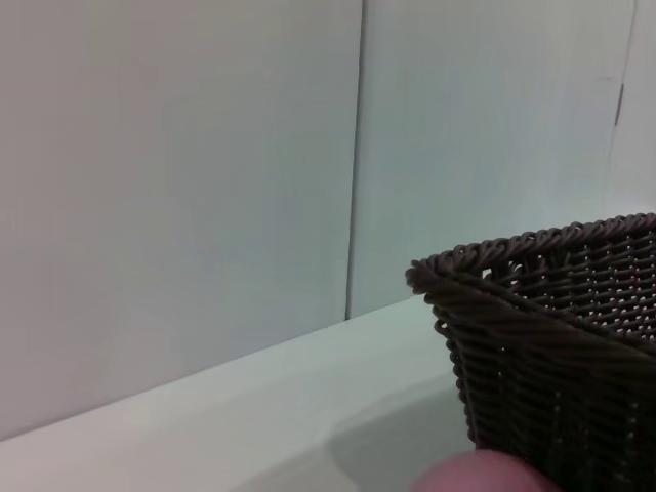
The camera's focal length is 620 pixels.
Is the camera closer to the spot at x=212, y=365 than to the spot at x=117, y=432? Write 1 for yes and 0 for no. -> 0
What's the range from the camera to the spot at x=478, y=234? -> About 25.3 inches
Which has the lower depth value, the spot at x=559, y=109 or the spot at x=28, y=374? -> The spot at x=28, y=374
what depth is the spot at x=245, y=31 at -> About 15.9 inches
